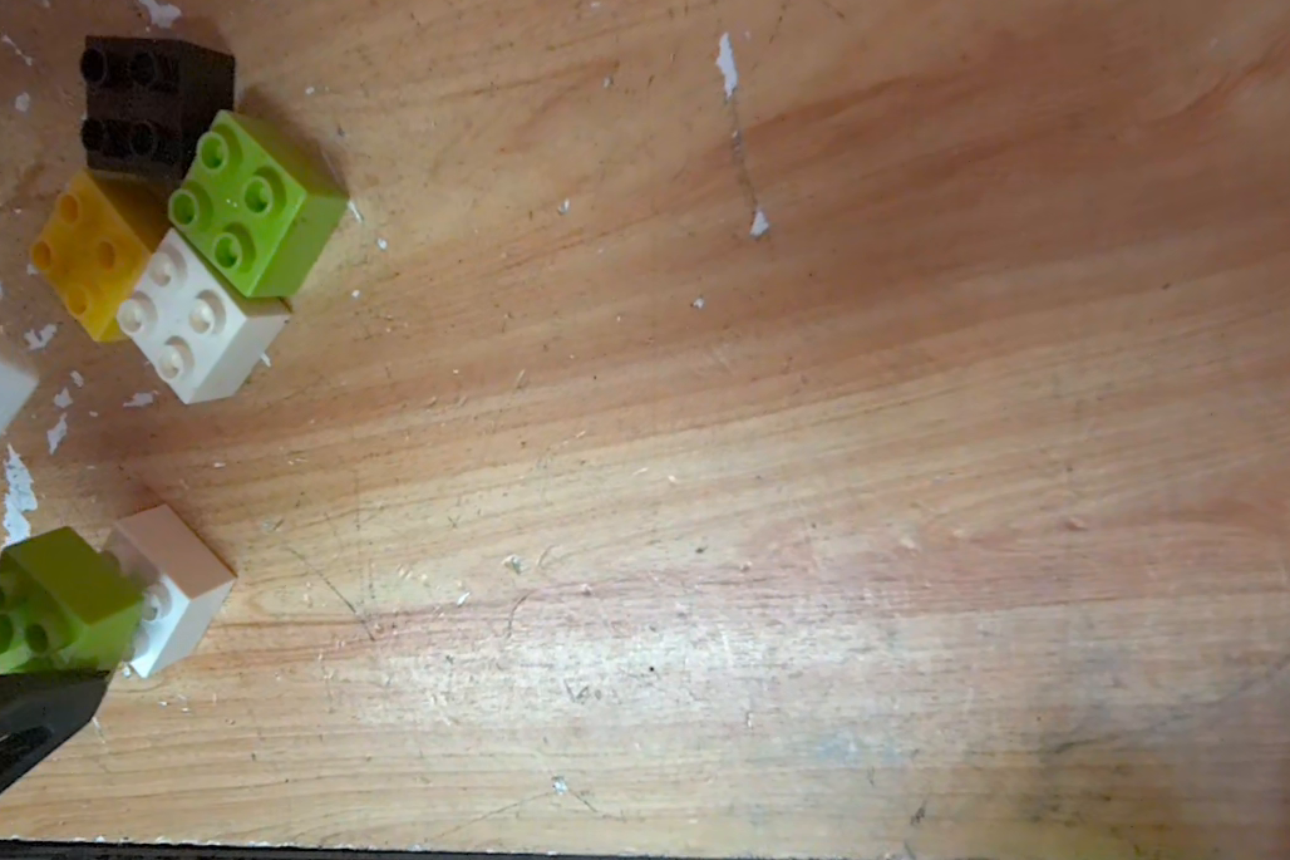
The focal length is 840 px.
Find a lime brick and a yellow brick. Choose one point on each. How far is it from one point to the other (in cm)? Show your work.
Lime brick: at (57, 610), depth ≈ 22.0 cm
Yellow brick: at (107, 222), depth ≈ 22.8 cm
Offset in the image plane ≈ 9.6 cm
Depth offset = 22.8 - 22.0 = 0.8 cm
Total distance = √(offset in the image plane² + depth offset²) = √(9.6² + 0.8²) = 9.6 cm
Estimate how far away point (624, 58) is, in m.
0.194
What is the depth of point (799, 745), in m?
0.208
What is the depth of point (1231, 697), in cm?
17.6
